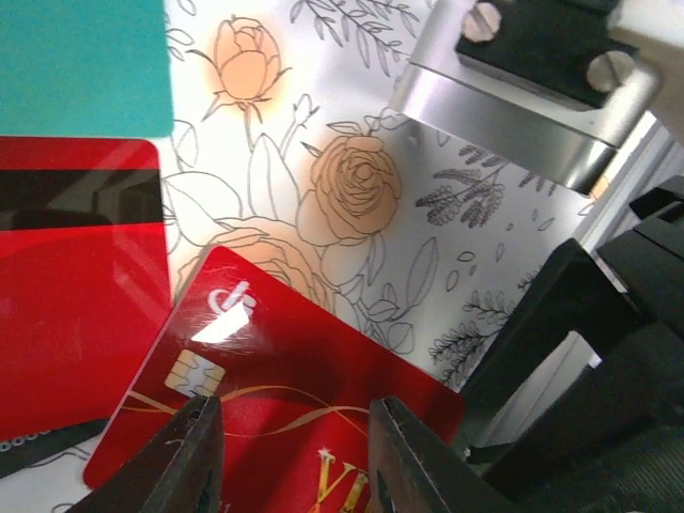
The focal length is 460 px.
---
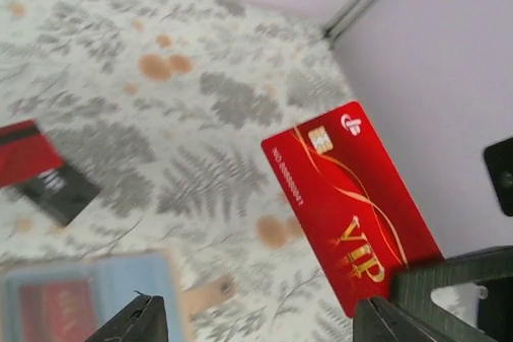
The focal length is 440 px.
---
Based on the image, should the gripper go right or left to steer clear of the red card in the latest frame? Left
